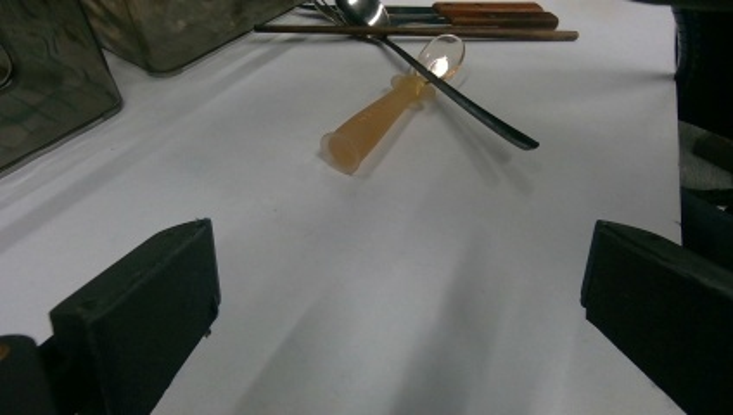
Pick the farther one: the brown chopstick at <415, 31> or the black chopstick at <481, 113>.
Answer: The brown chopstick.
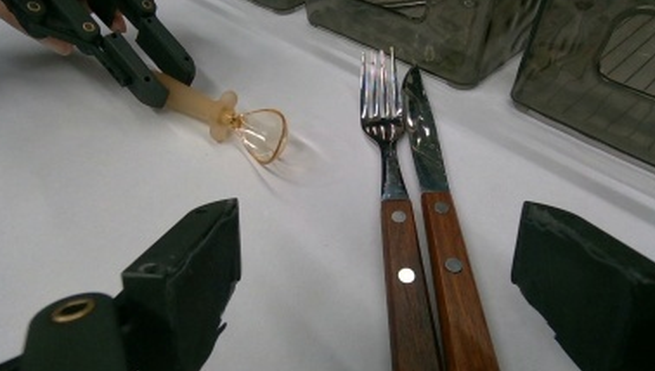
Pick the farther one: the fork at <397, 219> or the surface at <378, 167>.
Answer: The surface at <378, 167>.
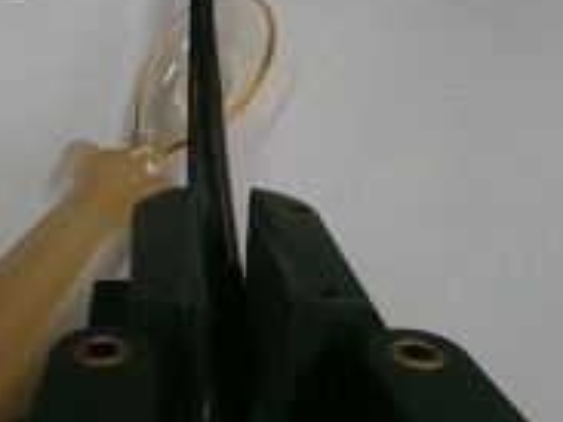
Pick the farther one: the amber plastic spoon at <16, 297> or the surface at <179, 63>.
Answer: The surface at <179, 63>.
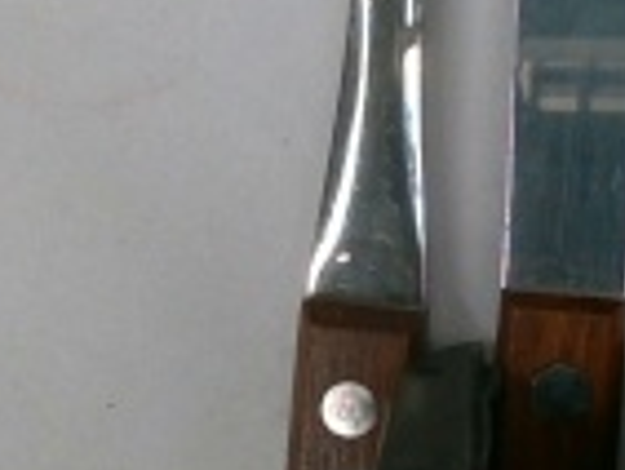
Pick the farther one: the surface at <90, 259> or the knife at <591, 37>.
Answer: The surface at <90, 259>.
